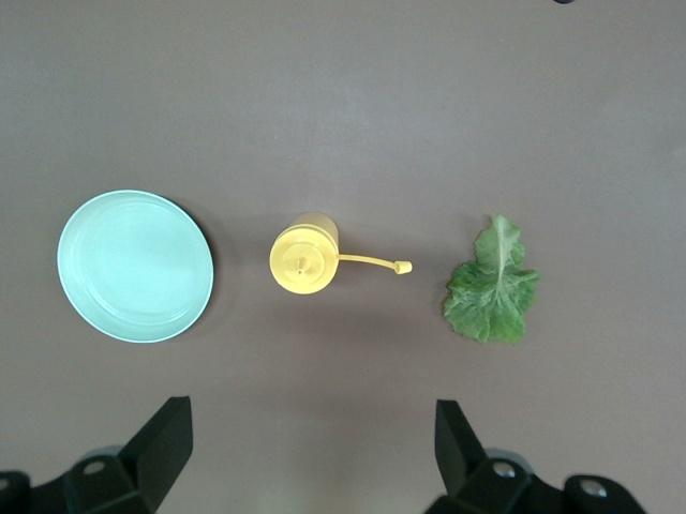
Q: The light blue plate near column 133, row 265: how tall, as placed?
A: 2.3 cm
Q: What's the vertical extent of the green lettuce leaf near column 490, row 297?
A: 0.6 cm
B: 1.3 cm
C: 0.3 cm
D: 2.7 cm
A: D
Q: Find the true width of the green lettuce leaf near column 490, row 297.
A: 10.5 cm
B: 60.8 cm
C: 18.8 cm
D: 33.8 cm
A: A
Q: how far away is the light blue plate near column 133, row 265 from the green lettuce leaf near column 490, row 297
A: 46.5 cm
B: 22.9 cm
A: A
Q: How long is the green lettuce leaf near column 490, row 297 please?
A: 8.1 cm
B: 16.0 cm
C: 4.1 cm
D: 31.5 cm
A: B
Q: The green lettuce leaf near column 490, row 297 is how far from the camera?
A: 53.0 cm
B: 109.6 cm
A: A
